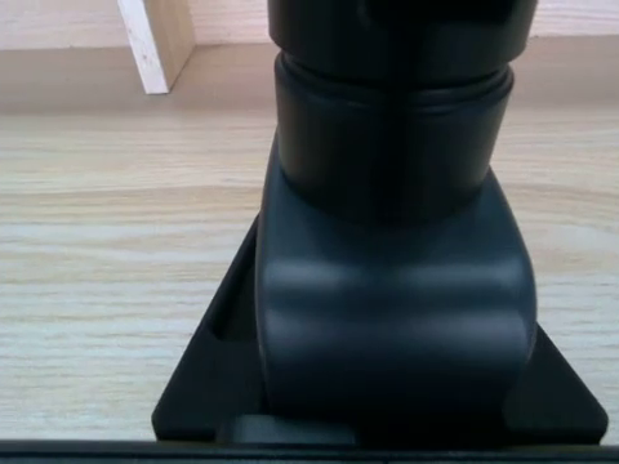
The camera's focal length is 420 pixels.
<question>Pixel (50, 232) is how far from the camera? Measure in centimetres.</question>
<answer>I'd say 20.1 cm.</answer>
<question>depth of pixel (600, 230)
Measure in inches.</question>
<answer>Depth: 7.2 in.</answer>
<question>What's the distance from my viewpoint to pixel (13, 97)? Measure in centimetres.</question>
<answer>30.4 cm, roughly.</answer>
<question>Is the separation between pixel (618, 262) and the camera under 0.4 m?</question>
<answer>yes</answer>
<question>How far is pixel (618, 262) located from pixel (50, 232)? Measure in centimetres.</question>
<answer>Roughly 25.1 cm in a straight line.</answer>
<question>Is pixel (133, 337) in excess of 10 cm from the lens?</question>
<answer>yes</answer>
